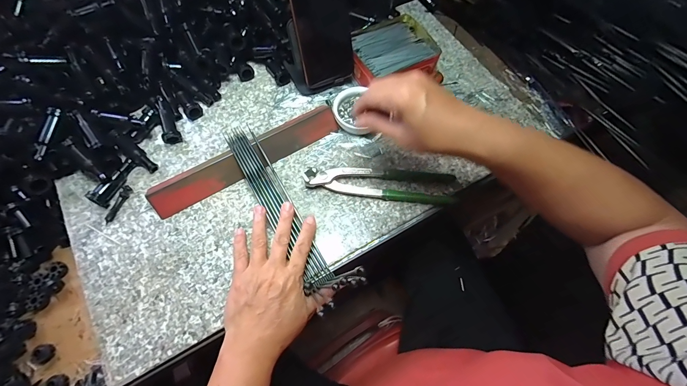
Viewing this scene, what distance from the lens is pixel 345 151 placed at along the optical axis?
446 millimetres

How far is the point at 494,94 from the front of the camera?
506mm

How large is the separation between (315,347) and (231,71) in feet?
2.81

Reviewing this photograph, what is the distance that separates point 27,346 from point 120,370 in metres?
0.13

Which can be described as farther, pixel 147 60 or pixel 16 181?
pixel 147 60

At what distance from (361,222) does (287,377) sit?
27.0 cm

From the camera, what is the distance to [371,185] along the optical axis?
42.6 centimetres

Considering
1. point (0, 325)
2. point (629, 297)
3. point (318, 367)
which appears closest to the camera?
point (629, 297)

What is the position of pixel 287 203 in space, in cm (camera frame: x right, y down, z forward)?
(-6.8, 1.3, 38.1)

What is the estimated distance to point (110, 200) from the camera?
39.7 centimetres

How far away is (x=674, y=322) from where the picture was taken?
0.23 meters

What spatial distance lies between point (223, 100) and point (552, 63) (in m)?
0.55

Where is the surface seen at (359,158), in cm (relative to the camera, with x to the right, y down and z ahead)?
(2.3, -4.9, 44.3)

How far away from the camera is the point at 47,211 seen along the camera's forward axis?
39.3cm

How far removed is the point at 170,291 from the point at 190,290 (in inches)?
0.85

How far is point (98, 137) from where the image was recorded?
1.304 ft

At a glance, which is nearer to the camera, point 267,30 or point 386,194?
point 386,194

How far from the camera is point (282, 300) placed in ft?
1.10

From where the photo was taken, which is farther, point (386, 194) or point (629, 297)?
point (386, 194)

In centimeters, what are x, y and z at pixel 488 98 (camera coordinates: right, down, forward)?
(23.2, -15.1, 50.3)

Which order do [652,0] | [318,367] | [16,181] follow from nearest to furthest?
[16,181] → [652,0] → [318,367]

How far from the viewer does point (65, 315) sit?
367mm

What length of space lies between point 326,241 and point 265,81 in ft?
0.91
